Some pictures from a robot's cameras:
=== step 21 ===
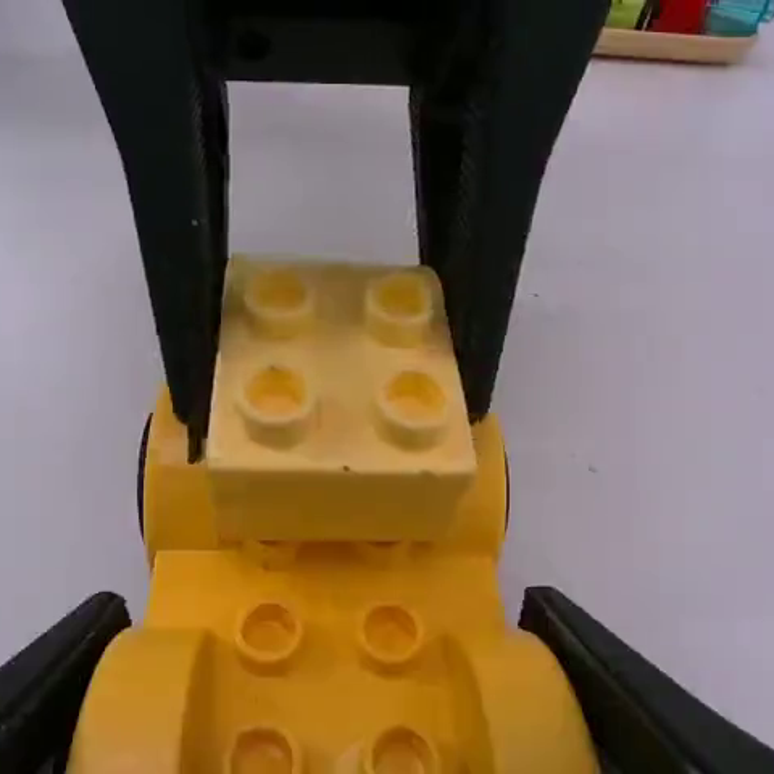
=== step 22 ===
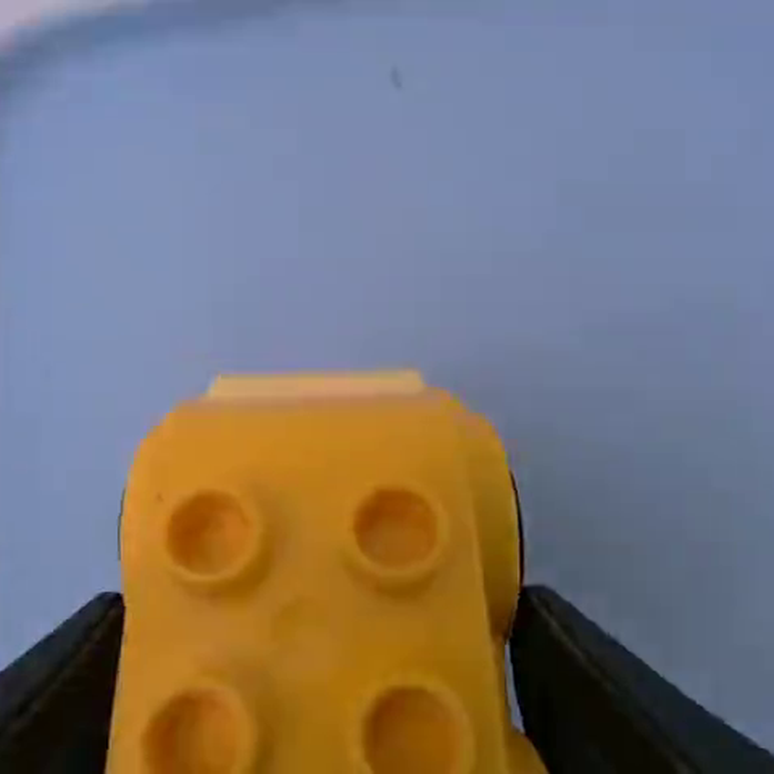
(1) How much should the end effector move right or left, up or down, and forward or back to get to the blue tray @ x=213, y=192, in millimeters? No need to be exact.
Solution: 31 mm to the left, 48 mm up, 101 mm forward
